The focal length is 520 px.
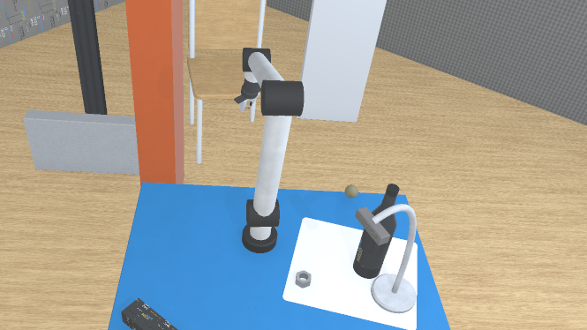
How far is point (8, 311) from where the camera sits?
2109 millimetres

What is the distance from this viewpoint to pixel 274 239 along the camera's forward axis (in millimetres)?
1426

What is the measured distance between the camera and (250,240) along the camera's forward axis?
1412mm

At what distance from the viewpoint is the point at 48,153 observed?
8.812ft

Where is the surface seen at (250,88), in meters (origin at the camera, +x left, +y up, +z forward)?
(0.139, 0.246, 1.676)

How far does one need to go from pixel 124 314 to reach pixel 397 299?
674mm

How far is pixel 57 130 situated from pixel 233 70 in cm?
95.8

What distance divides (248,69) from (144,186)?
0.475 metres

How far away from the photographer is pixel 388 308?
1321 millimetres

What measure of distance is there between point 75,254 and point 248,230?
4.224ft

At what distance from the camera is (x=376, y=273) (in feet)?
4.600

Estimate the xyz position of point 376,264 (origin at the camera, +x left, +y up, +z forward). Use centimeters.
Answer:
(-21.9, -26.2, 136.8)

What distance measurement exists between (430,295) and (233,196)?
25.09 inches

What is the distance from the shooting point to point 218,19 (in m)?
2.838

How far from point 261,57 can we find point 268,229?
48.2 cm

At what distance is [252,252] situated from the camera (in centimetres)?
142.5

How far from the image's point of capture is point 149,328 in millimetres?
1167

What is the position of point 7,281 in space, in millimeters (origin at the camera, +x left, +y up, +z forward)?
(1214, -493, 2218)
